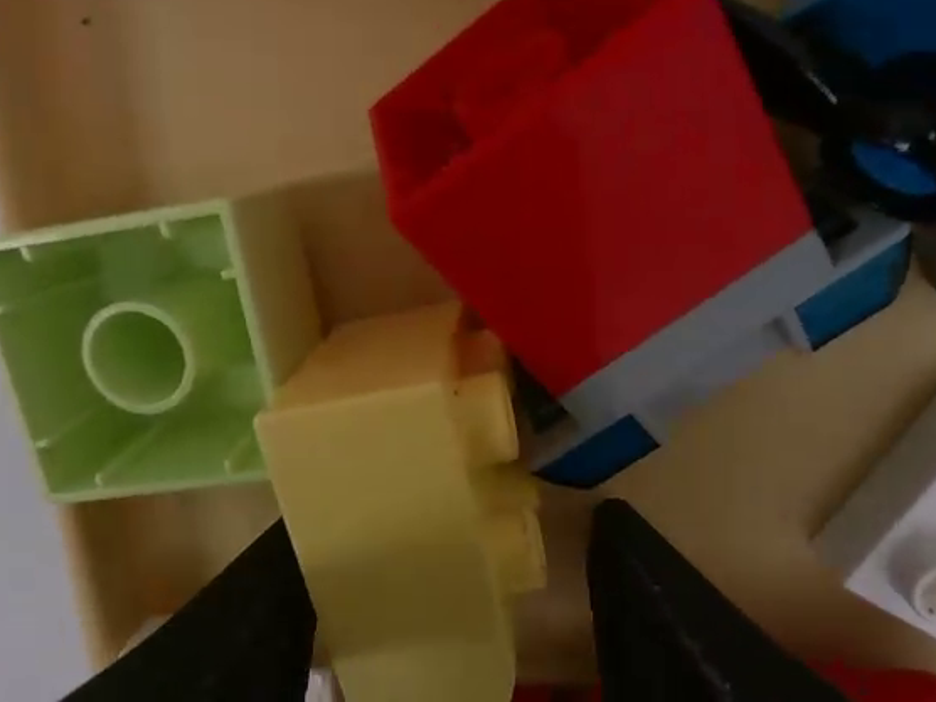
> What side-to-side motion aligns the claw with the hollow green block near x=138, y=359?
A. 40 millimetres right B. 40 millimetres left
B. 40 millimetres left
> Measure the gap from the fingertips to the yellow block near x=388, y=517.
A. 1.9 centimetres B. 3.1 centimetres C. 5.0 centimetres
B. 3.1 centimetres
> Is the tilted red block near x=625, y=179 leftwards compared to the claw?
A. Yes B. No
B. No
